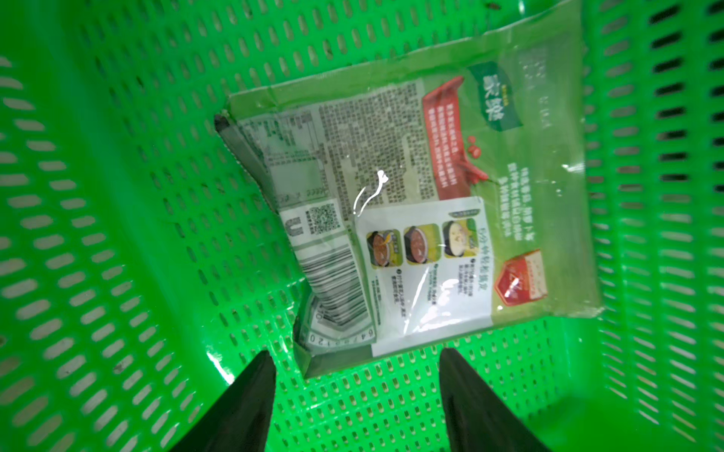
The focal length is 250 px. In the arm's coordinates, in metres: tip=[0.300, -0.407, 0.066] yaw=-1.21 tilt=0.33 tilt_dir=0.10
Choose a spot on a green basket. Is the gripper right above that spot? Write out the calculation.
Green basket: pixel (152, 280)
Where the gripper would land: (354, 341)
Error right in the picture ≈ -0.094 m
Error up in the picture ≈ 0.020 m
Picture right, in the arm's axes = (cos(yaw), sin(yaw)) = (cos(-1.21), sin(-1.21)) = (0.353, -0.936)
Picture up, in the arm's axes = (-sin(yaw), cos(yaw)) = (0.936, 0.353)
Move = error right · picture right + error up · picture up = -0.094 · (0.353, -0.936) + 0.020 · (0.936, 0.353) = (-0.014, 0.095) m
New position = tip + move = (0.300, -0.407) + (-0.014, 0.095) = (0.286, -0.312) m
Distance to move = √((-0.014)² + 0.095²) = 0.096 m
Lined up (within 0.02 m)? 0.096 ≥ 0.02, so no
